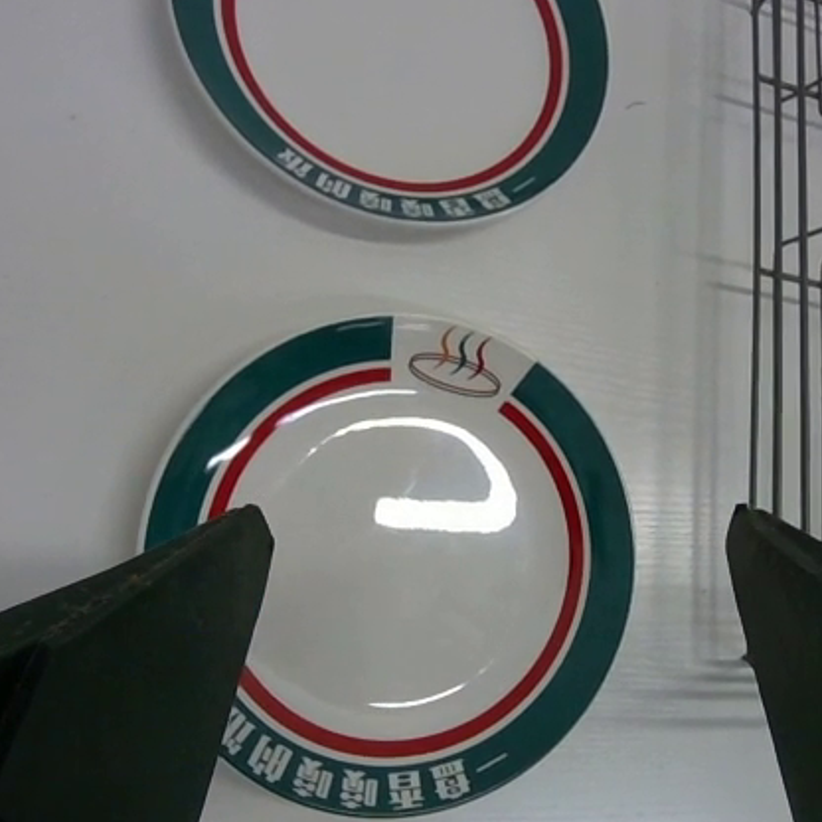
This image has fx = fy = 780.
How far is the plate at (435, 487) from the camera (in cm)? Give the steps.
True span ~ 19.9 cm
Edge pixels: (310, 331), (488, 791)
Span in the image = sqrt((488 - 310)**2 + (791 - 331)**2) = 493 px
Distance = focal length * true span / span in the image = 780 * 19.9 / 493 = 31.5 cm
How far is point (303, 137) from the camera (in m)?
0.34
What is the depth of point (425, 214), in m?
0.34
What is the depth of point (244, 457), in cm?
30.7
